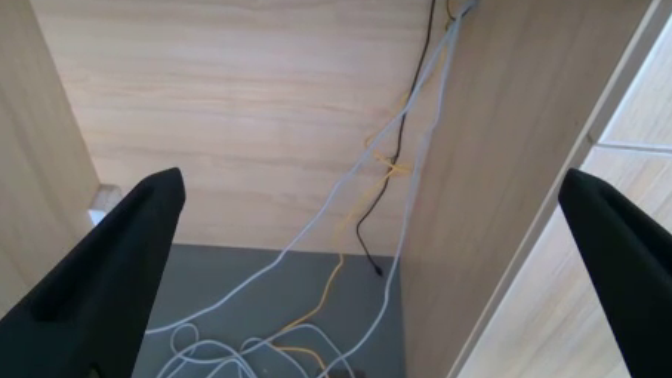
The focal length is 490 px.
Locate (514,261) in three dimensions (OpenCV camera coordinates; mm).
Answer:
(195, 80, 541)

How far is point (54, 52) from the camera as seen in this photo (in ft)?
2.966

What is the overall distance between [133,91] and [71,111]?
0.139 m

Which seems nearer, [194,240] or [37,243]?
[37,243]

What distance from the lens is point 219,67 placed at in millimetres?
908

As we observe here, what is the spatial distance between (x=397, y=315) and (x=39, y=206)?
0.755 m

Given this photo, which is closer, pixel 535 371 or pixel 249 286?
pixel 535 371

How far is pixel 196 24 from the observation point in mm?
853

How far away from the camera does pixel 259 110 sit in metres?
0.966

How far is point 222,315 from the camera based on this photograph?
1.127 metres

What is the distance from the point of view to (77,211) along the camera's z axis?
1.023 meters

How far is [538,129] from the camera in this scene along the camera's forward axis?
501 mm

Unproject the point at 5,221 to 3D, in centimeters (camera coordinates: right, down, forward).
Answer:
(-52.8, 5.3, 80.7)

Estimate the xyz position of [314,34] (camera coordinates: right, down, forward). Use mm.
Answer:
(-35, -258, 855)

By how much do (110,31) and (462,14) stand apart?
58.9cm

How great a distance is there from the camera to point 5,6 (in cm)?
79.0

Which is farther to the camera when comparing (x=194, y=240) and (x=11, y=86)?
(x=194, y=240)

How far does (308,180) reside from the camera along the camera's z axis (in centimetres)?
108.5

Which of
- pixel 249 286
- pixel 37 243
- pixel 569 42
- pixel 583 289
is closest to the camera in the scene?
pixel 569 42

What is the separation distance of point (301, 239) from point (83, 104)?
54.9 cm

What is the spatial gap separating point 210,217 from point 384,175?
0.428m

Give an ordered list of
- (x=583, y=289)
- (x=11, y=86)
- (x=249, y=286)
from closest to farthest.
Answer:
(x=583, y=289) → (x=11, y=86) → (x=249, y=286)

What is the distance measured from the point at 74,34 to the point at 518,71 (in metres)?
0.739
